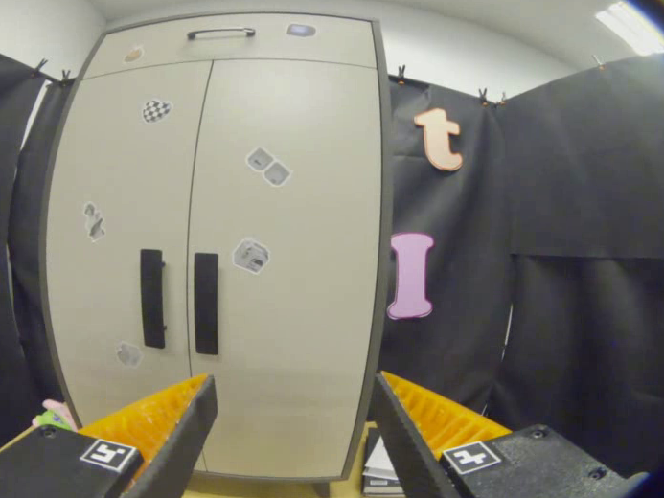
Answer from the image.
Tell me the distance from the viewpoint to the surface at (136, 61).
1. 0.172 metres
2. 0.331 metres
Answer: 2
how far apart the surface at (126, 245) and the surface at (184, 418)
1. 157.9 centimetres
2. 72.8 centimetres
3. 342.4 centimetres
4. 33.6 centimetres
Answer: 4
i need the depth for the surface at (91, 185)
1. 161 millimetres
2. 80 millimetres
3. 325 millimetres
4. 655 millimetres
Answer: 3
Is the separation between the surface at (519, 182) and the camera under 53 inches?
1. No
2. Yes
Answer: 2
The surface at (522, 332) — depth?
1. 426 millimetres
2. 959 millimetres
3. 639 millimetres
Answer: 2
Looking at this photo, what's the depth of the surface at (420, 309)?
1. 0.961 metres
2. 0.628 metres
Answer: 1
